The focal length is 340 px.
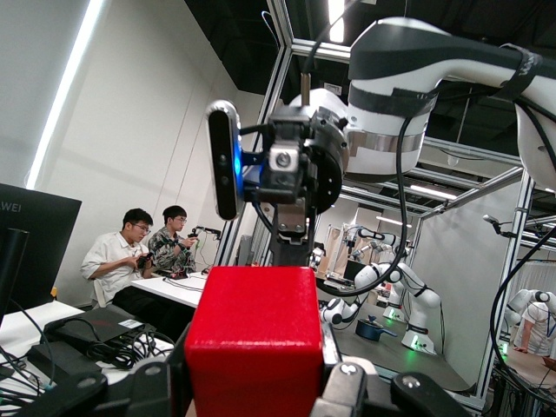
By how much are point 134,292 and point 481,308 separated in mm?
2051

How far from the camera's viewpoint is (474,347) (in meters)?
1.823

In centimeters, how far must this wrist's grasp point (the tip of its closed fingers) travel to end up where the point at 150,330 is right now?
113.5

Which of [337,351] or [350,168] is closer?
[337,351]

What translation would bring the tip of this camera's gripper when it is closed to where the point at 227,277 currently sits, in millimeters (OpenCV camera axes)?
(-12, -35, -24)

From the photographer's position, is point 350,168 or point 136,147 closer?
point 350,168

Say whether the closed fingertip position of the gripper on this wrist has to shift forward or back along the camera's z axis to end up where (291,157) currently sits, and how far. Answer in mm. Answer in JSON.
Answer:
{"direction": "forward", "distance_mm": 120}

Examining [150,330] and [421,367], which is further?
[421,367]

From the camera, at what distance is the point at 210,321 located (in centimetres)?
11.9

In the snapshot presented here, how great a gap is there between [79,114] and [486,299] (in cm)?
302.3

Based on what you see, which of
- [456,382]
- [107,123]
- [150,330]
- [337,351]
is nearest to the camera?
[337,351]

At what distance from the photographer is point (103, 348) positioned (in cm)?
91.5

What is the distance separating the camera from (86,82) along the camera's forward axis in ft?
8.306

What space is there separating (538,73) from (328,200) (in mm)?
248

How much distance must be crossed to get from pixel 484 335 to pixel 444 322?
622mm

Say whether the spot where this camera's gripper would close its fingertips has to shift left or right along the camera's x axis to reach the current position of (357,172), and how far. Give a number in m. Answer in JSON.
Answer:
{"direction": "right", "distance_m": 0.107}

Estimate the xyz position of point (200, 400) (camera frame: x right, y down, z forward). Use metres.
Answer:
(-0.029, 0.067, 0.118)

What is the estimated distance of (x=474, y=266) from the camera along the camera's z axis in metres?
2.166

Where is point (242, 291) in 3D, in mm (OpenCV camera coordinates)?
(-15, 31, 133)

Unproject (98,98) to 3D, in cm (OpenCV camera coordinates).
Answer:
(-145.8, -90.8, 267.1)

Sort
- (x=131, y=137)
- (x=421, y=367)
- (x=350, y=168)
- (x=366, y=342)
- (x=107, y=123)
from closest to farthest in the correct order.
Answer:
(x=350, y=168) → (x=421, y=367) → (x=366, y=342) → (x=107, y=123) → (x=131, y=137)

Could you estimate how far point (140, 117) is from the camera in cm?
321.1

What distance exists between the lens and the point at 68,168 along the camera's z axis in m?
2.546

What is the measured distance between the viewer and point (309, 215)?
346 mm

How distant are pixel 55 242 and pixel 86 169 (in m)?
2.052

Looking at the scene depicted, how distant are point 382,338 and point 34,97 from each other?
286.3 centimetres

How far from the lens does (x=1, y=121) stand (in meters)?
2.058
